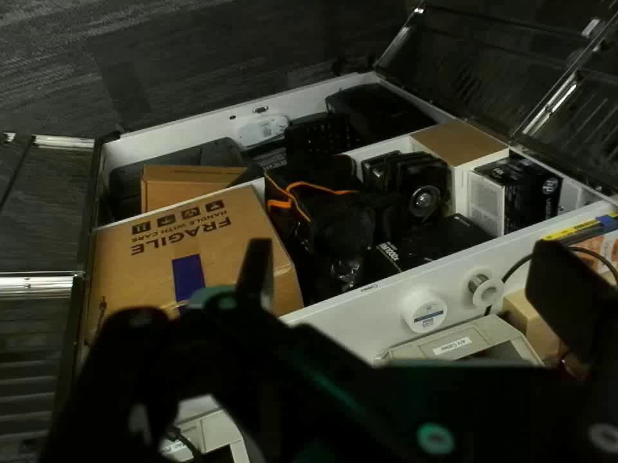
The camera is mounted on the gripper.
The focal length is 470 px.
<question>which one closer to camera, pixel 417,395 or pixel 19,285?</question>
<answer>Pixel 417,395 is the nearer one.</answer>
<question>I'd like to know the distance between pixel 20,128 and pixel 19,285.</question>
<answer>My estimate is 97 centimeters.</answer>
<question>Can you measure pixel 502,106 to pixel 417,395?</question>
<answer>Around 106 centimeters, point to point.</answer>
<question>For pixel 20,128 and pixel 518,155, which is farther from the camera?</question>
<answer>It's pixel 20,128.</answer>
